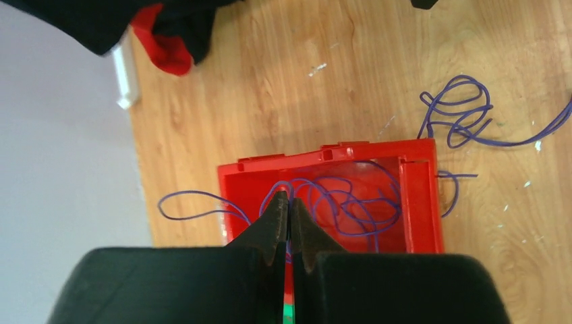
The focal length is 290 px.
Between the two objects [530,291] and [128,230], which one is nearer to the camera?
[530,291]

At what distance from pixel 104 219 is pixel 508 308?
0.55m

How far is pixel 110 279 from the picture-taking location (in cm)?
3.2

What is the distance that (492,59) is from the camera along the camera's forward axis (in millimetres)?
200

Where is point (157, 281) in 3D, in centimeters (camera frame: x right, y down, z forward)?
(-1.5, 1.3, 3.2)

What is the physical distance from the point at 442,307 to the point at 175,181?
482 mm

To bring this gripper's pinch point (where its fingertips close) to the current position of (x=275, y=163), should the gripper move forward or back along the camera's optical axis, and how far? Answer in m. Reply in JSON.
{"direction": "forward", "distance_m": 0.080}

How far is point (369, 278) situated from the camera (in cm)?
3.3

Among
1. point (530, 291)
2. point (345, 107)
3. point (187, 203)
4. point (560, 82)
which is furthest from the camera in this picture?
point (187, 203)

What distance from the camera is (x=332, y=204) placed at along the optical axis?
0.29m

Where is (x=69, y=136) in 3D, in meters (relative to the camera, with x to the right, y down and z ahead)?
(-0.356, -0.047, 0.463)

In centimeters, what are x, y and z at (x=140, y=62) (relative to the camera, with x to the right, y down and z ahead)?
(-25.7, -17.5, 49.3)

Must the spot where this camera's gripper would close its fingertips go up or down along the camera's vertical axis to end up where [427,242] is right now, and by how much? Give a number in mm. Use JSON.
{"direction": "down", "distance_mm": 36}

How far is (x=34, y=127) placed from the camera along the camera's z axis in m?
0.43

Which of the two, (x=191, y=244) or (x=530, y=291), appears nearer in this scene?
(x=530, y=291)

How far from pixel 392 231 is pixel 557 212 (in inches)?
4.43

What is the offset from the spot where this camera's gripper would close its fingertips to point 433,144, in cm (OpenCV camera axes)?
(10.0, -3.3, 5.2)

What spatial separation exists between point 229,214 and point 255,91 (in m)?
0.15

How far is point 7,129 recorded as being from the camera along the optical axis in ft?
1.34

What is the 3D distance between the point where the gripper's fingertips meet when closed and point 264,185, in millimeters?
155

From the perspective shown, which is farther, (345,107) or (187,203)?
(187,203)

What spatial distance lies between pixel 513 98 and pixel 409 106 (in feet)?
0.23

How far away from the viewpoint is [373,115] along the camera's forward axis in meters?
0.26

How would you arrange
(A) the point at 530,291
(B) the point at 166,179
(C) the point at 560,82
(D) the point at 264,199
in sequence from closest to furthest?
(C) the point at 560,82 < (A) the point at 530,291 < (D) the point at 264,199 < (B) the point at 166,179

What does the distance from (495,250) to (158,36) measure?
0.40m

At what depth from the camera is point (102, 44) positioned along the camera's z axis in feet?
0.64

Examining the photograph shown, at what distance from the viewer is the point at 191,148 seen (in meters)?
0.43
